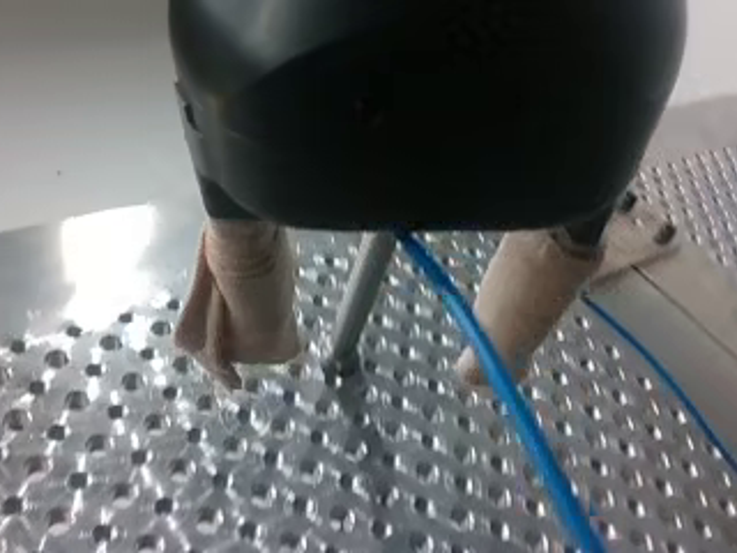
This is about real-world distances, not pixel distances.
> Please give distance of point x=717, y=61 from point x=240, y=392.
About 657 millimeters.
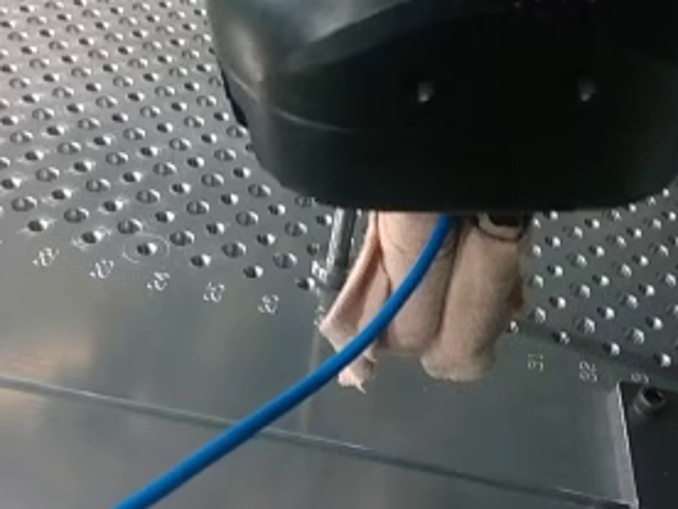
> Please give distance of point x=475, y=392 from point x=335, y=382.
About 49 millimeters.
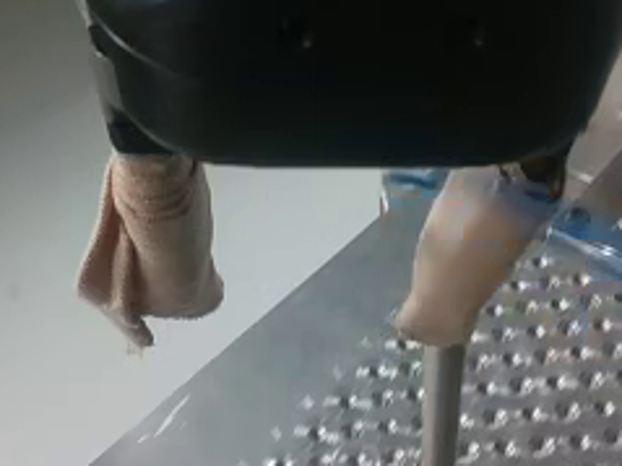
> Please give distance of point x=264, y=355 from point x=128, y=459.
About 73 millimeters.
